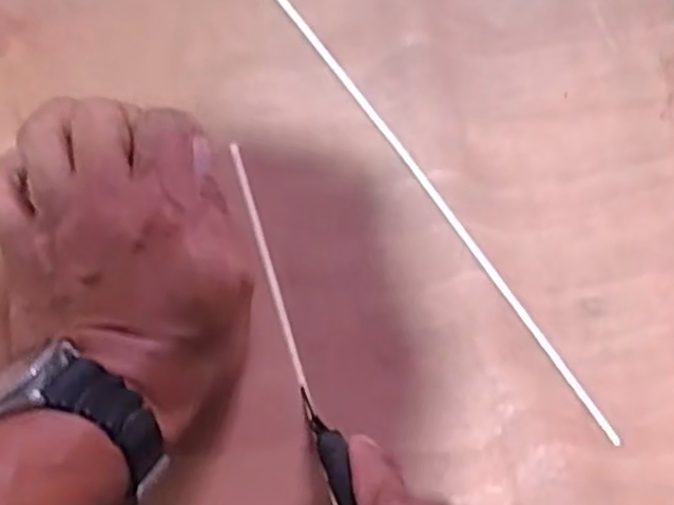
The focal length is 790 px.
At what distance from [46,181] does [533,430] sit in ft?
0.80

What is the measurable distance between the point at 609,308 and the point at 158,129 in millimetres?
224

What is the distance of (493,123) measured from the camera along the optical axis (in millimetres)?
390

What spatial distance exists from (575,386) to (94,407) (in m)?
0.22

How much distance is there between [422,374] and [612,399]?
0.300ft

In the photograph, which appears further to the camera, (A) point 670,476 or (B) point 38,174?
(A) point 670,476

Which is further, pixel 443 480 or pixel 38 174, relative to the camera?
pixel 443 480

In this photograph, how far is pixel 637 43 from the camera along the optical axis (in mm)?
397

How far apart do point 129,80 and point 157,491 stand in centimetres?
19.0

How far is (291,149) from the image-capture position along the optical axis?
384mm

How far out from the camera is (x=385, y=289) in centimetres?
37.6

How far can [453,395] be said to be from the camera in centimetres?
37.3

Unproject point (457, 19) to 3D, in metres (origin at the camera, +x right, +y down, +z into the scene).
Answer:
(0.060, -0.117, 0.397)

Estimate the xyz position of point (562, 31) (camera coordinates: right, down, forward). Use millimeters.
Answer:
(114, -112, 397)

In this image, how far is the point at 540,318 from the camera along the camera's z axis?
0.38 meters

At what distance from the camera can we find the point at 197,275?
12.28 inches

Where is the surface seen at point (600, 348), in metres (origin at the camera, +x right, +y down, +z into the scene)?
(0.127, 0.046, 0.375)

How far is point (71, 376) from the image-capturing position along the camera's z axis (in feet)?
0.95

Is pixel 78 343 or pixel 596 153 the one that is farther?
pixel 596 153

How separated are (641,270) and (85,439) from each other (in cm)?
26.2

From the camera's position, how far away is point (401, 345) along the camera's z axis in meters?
0.37
